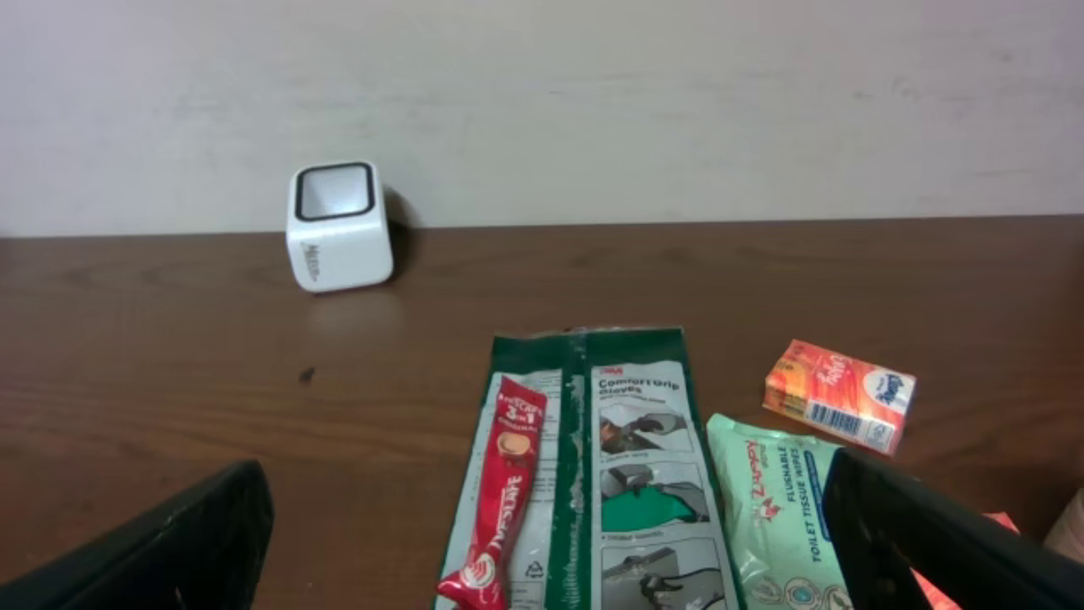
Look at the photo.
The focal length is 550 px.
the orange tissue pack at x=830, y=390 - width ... 4.8cm
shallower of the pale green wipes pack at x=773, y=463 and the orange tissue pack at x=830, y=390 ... the pale green wipes pack
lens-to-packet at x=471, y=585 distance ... 24.4cm
